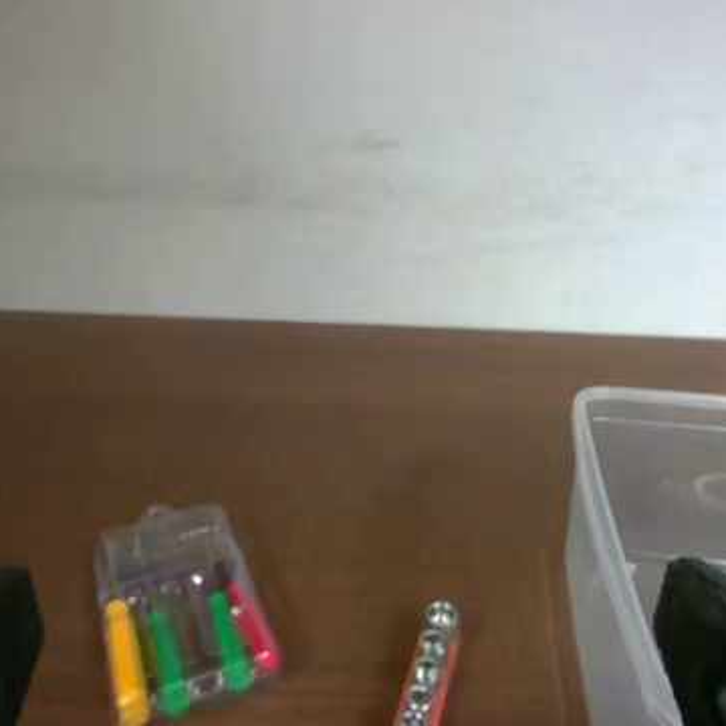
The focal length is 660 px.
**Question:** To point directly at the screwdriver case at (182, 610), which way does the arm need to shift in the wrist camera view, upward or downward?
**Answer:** down

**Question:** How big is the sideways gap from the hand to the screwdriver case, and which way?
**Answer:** left by 0.084m

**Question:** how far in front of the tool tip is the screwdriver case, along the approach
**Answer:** 0.166m

